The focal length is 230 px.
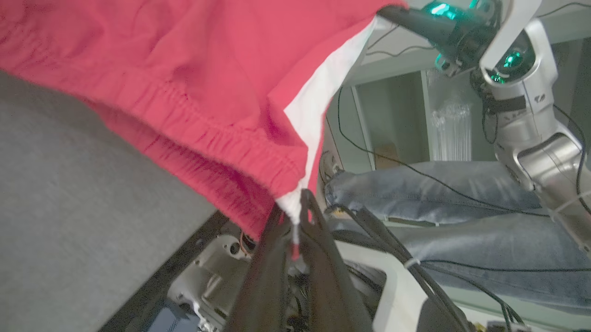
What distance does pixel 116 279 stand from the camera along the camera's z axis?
0.17 meters

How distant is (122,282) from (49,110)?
134 millimetres

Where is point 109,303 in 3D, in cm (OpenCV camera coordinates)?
(-14.5, 9.9, 16.8)

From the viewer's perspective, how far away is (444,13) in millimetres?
224

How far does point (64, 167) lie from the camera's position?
13.2cm

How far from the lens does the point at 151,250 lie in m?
0.19

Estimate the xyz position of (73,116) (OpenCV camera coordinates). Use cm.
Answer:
(-13.7, -3.7, 13.2)

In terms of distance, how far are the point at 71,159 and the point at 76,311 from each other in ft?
0.35

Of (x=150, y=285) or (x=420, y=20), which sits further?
(x=420, y=20)

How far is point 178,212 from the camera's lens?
0.20 metres

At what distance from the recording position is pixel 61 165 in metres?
0.13

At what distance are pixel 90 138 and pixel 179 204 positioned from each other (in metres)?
0.09

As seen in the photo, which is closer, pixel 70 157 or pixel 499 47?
pixel 70 157

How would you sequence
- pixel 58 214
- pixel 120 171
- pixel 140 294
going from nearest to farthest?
1. pixel 58 214
2. pixel 120 171
3. pixel 140 294

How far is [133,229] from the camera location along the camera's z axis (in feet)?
0.57

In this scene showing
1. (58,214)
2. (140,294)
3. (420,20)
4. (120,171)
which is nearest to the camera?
(58,214)

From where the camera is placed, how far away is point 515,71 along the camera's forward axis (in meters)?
0.22

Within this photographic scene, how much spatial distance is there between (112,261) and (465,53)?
1.228 feet

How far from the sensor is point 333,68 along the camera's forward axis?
20.0cm

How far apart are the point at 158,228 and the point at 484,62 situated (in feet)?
1.14

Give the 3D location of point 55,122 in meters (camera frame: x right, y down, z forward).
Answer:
(-0.142, -0.032, 0.125)

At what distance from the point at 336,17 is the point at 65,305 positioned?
325 mm

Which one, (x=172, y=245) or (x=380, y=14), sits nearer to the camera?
(x=172, y=245)
